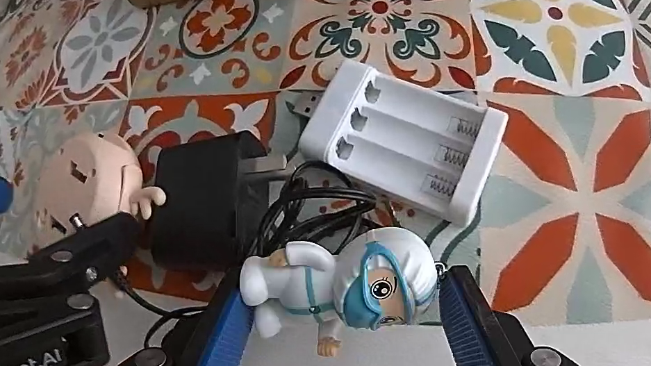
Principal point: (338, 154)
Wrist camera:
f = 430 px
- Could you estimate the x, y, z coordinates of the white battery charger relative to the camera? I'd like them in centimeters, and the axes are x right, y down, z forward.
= (3.3, -0.8, 17.1)
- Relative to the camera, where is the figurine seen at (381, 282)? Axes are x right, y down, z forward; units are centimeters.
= (0.8, 2.8, 10.1)
